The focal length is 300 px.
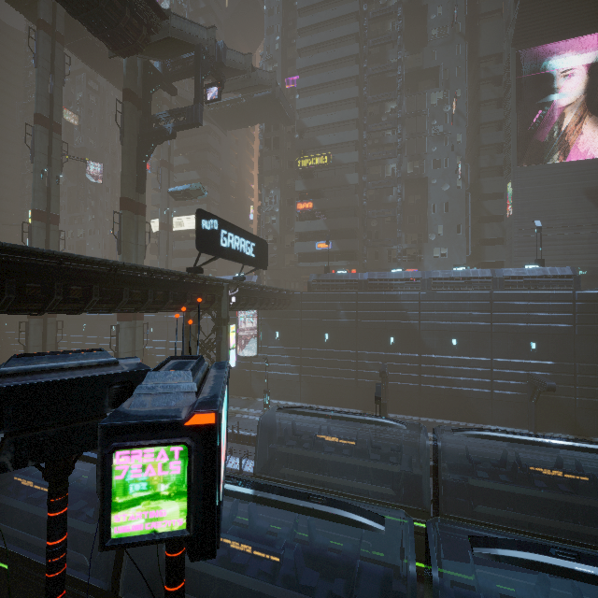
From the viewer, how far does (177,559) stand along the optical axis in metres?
4.11

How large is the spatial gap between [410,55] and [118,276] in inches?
1965

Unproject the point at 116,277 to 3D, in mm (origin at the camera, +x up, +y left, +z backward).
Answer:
(894, 7441, -12180)

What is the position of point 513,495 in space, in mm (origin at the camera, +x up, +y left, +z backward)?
(-8839, -9637, -13438)

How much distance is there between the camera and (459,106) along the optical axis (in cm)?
3953

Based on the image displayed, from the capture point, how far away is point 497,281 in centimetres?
2708

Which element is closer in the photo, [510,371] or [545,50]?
[510,371]

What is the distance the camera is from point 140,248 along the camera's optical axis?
25641mm

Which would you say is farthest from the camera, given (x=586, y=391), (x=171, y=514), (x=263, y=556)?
(x=586, y=391)

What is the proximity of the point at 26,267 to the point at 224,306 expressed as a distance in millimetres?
12276

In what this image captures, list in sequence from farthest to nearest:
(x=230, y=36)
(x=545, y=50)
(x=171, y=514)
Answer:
(x=230, y=36)
(x=545, y=50)
(x=171, y=514)

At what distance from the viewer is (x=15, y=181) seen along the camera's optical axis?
78.4m

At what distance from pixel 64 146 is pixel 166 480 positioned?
78059mm

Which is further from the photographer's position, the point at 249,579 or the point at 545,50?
the point at 545,50

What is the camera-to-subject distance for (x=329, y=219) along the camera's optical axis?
1640 inches

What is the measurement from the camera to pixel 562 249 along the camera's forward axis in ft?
113

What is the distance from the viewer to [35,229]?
90.5 ft

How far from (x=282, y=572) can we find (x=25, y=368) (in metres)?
8.41

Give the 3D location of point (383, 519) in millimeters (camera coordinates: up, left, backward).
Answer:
(-5712, -2195, -7762)

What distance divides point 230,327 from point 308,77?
1607 inches

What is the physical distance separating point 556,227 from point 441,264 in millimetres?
12561

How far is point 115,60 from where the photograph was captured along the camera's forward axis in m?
37.6
